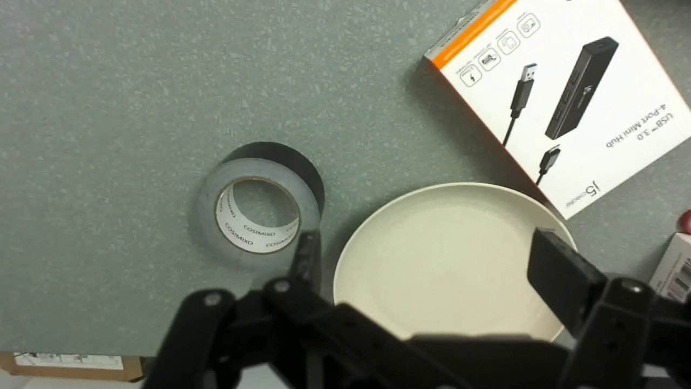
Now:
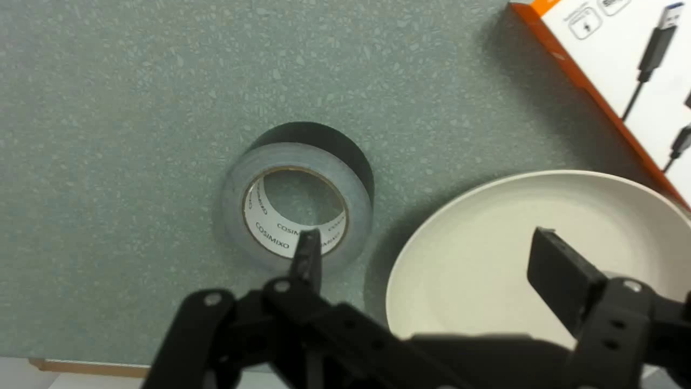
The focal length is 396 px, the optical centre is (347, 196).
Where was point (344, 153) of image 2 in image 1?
[298, 167]
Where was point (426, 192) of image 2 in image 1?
[367, 200]
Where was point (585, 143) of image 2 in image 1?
[487, 162]
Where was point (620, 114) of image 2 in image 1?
[501, 141]
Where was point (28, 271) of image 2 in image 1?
[18, 269]
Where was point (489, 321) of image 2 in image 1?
[422, 308]
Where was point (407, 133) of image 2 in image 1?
[350, 152]
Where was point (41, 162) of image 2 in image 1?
[39, 172]
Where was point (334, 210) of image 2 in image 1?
[292, 215]
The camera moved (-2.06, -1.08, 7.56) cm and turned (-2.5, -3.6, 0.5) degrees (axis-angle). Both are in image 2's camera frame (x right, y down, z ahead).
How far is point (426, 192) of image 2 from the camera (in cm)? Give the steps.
Match in image 1: (367, 200)
Lens distortion: small
Corrected for the turn = (367, 200) rotated by (2.5, 3.6, -0.5) degrees = (392, 182)
Disparity in x = 392 − 426 = -34 px
Pixels from centre = 392 − 347 = 45 px
Depth = (focal length × move right − pixels from centre × move ahead) ÷ disparity = (396 × (-2.06) − 45 × 7.56) ÷ (-34) = (-815.76 − 340.2) ÷ (-34) = -1155.96 ÷ (-34) = 34.0 cm
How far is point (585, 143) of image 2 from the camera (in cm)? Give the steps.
Match in image 1: (487, 162)
Lens distortion: small
Corrected for the turn = (487, 162) rotated by (2.5, 3.6, -0.5) degrees = (516, 142)
Disparity in x = 516 − 585 = -69 px
Pixels from centre = 516 − 347 = 169 px
Depth = (focal length × move right − pixels from centre × move ahead) ÷ disparity = (396 × (-2.06) − 169 × 7.56) ÷ (-69) = (-815.76 − 1277.64) ÷ (-69) = -2093.4 ÷ (-69) = 30.3 cm
